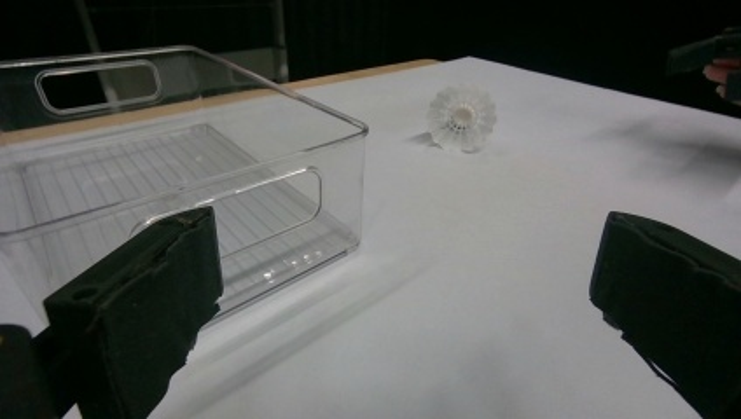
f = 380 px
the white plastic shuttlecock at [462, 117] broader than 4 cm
Yes
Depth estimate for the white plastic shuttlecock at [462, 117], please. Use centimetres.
37.2 cm
